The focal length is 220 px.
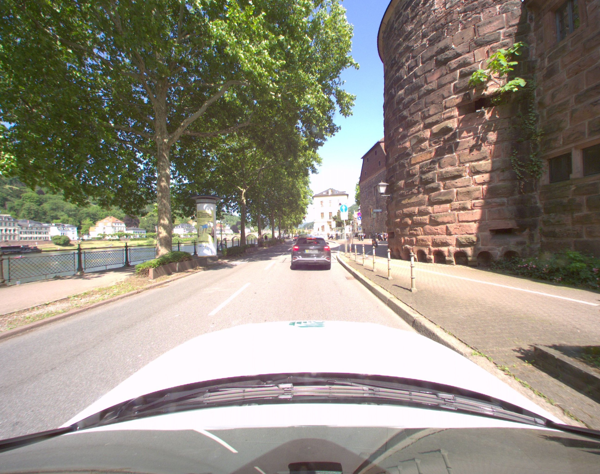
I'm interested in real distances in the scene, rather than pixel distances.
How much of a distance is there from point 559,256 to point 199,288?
1043 cm

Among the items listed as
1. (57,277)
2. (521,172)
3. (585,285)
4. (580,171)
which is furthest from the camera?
(57,277)

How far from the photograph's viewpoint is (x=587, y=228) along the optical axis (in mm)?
6094

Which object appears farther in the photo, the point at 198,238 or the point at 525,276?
the point at 198,238

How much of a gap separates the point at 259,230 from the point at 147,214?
54.7 feet

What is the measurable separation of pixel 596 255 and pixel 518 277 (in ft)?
6.26

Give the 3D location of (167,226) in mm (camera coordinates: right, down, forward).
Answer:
(-6471, -418, 10609)

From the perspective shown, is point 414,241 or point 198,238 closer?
point 414,241

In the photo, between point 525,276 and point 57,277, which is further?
point 57,277

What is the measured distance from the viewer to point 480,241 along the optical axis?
313 inches

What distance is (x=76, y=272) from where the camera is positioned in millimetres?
9767

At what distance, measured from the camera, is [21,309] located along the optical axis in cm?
521

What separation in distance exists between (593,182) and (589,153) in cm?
258

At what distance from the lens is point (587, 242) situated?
6.15 m

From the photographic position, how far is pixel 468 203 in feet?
26.7

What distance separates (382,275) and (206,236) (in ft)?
37.8

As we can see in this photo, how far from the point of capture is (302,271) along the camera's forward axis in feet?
31.5

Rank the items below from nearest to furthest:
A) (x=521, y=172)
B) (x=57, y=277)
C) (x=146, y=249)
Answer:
(x=521, y=172), (x=57, y=277), (x=146, y=249)

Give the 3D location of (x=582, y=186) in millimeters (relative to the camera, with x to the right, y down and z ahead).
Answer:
(7660, -1347, 6178)

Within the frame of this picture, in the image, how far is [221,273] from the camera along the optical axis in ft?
32.9

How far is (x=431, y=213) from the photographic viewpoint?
9.04m

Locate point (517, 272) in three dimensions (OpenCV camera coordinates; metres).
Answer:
(6.49, 1.11, 6.83)

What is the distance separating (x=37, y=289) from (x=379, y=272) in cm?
1105
